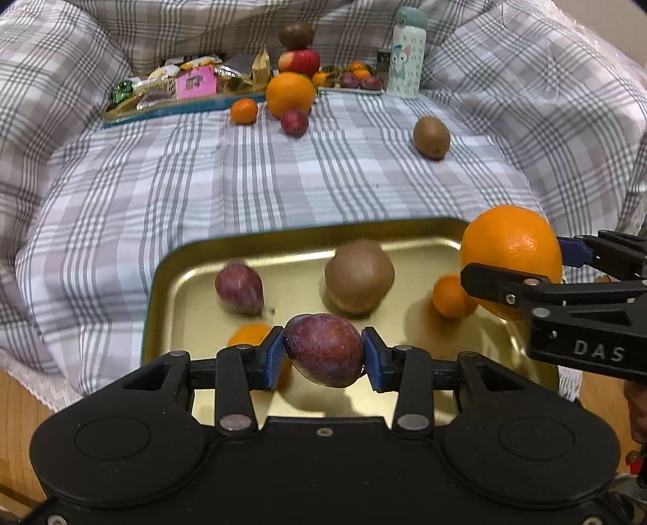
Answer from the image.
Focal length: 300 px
Find the distance between the gold tray at (x=404, y=234) and the camera. Reply in plain English.
Answer:
Around 11.3 inches.
how far away is the kiwi at (x=359, y=277) from the camera in this shot
Reply in plain English.
Answer:
8.8 inches, roughly.
distance camera pixel (x=278, y=238)
Reply in plain English.
Answer:
10.2 inches.
What's the depth to the plum at (x=324, y=349)? Reply in plain English.
Answer:
The plum at (x=324, y=349) sits about 5.1 inches away.
